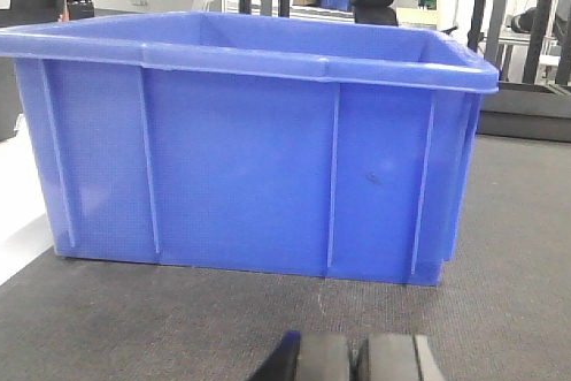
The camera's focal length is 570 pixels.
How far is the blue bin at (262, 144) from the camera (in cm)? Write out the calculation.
Real size ≈ 32.1 cm
Edges: (27, 126), (468, 160)
Apparent size = sqrt((468 - 27)^2 + (160 - 126)^2) = 442 px
Distance from the camera = focal length * real size / apparent size = 570 * 32.1 / 442 = 41.4 cm
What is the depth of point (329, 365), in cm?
10.5
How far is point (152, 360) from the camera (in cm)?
34.3
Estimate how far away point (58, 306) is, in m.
0.396
